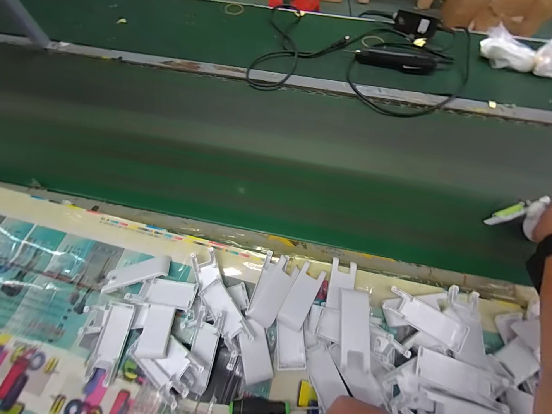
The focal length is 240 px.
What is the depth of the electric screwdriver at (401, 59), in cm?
62.6
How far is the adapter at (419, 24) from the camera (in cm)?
67.4
